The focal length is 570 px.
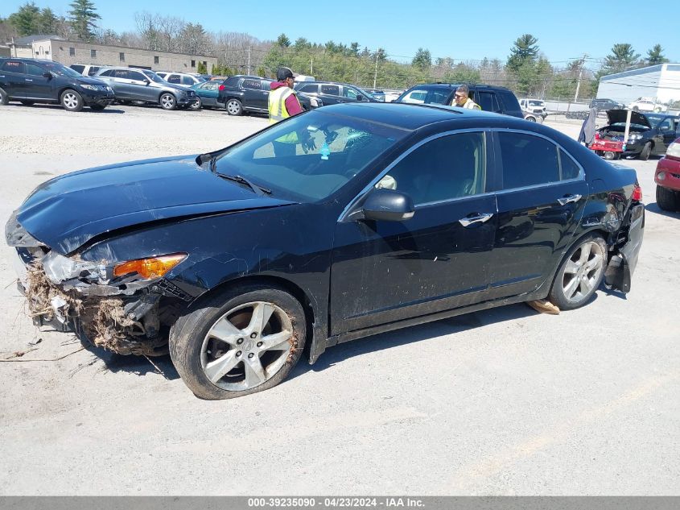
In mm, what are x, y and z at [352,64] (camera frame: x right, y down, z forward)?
(1517, -22374, 67125)

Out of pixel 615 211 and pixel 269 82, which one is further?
pixel 269 82

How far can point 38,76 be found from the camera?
19.5m

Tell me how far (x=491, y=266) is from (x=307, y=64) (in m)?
63.2

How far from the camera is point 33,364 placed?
3.59 metres

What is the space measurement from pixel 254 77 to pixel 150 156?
51.7ft

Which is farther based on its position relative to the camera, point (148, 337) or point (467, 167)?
point (467, 167)

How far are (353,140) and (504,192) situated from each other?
1.20 meters

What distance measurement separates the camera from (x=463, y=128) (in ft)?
13.6

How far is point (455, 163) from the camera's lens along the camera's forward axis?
407 centimetres

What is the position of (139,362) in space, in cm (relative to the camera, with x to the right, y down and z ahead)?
(-131, 70, 371)

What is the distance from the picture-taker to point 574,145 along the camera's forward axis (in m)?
4.88

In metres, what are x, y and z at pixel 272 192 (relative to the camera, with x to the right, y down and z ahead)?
(-0.43, -0.40, 3.65)

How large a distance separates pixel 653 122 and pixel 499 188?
1733 centimetres

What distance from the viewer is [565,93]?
235 feet

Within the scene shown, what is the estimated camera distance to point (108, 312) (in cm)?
300

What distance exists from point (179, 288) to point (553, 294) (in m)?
3.36

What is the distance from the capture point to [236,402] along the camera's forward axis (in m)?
3.39

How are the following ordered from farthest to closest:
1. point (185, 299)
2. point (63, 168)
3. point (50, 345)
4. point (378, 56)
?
point (378, 56)
point (63, 168)
point (50, 345)
point (185, 299)

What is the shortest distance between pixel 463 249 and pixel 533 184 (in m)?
0.93

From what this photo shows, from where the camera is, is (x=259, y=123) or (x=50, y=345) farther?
(x=259, y=123)

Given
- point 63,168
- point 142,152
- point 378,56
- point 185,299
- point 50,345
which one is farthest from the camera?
point 378,56

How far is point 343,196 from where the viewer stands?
11.6 feet
